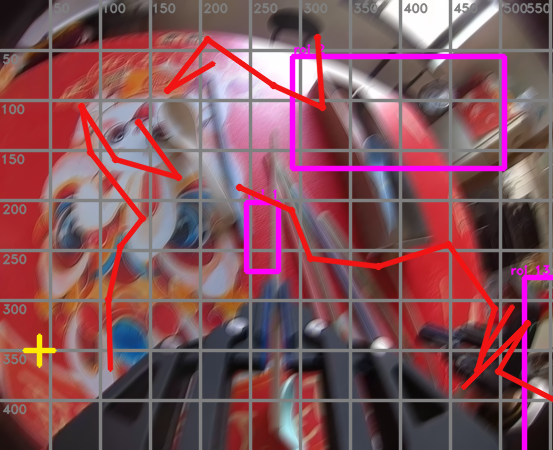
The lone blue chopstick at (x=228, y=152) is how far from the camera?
roughly 18.9 centimeters
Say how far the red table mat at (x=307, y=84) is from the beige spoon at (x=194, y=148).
roughly 25.9 centimeters
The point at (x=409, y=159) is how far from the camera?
roughly 34.8 centimeters
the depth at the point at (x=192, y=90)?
roughly 21.1 centimeters
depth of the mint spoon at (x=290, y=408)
roughly 12.7 centimeters
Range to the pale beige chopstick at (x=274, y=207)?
roughly 14.7 centimeters
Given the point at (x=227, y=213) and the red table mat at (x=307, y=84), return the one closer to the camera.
the point at (x=227, y=213)
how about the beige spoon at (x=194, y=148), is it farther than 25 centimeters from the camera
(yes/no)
no
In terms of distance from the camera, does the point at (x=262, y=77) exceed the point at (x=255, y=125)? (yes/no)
yes
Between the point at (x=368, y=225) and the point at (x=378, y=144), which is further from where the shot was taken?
the point at (x=378, y=144)
